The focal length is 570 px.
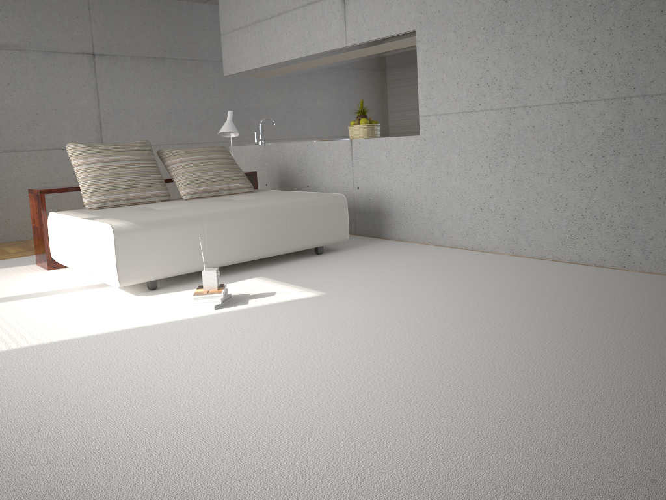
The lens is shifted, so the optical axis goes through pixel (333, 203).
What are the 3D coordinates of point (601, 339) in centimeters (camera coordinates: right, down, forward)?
(127, 64, 271)

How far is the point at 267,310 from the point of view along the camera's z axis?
11.4ft

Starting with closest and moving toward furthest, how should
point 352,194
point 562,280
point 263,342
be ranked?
point 263,342 < point 562,280 < point 352,194

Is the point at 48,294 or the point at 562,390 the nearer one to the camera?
the point at 562,390

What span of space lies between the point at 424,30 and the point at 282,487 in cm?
429

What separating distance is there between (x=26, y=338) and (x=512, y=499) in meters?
2.73

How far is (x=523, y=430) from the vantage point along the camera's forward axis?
192 cm

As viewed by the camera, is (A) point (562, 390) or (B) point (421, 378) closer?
(A) point (562, 390)

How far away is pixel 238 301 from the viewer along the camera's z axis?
374cm

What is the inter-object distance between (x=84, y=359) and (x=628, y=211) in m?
3.52

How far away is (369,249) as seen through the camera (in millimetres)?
5262

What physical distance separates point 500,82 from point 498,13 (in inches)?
21.2

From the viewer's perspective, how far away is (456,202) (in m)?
5.06

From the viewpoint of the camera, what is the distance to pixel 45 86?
23.6 feet

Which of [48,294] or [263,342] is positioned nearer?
[263,342]

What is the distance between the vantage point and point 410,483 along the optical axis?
166 centimetres

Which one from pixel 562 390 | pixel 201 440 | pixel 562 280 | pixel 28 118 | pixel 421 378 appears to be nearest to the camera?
pixel 201 440

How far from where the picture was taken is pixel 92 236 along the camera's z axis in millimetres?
4134

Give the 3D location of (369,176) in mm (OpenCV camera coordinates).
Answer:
(368, -284, 5869)

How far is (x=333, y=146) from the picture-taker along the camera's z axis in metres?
6.25

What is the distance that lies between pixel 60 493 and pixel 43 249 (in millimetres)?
3884

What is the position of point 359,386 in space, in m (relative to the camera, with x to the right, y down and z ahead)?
(0.11, 0.74, 2.34)

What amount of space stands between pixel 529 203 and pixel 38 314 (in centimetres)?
360
